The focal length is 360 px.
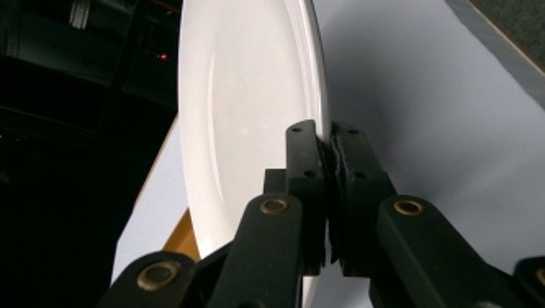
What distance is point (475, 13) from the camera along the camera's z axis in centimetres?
14.0

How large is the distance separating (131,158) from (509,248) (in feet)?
5.22

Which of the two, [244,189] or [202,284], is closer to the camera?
[202,284]

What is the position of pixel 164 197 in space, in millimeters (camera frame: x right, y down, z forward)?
(-152, 61, 514)

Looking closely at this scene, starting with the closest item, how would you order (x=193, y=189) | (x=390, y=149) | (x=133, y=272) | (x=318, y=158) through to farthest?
1. (x=133, y=272)
2. (x=318, y=158)
3. (x=390, y=149)
4. (x=193, y=189)

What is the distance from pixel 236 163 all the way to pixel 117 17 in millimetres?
2128

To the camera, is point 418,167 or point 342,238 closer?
point 342,238

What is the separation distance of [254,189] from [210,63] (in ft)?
0.33

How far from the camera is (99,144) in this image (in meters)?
1.50

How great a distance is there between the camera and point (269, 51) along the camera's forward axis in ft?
0.59

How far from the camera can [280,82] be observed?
6.64 inches

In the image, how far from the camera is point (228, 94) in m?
0.23

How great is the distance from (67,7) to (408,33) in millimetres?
2257

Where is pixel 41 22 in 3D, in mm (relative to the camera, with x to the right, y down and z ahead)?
(-966, -554, 1507)

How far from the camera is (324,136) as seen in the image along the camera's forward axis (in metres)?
0.10

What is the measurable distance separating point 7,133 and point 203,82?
1.52m

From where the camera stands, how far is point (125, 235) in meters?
0.76

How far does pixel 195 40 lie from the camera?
24.8cm

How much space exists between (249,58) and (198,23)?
2.58 inches

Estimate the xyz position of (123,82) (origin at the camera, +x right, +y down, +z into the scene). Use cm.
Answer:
(-57.7, -27.8, 139.9)

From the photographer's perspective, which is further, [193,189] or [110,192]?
[110,192]

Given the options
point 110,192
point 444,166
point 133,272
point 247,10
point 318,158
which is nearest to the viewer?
point 133,272

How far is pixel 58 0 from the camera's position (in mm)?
1888
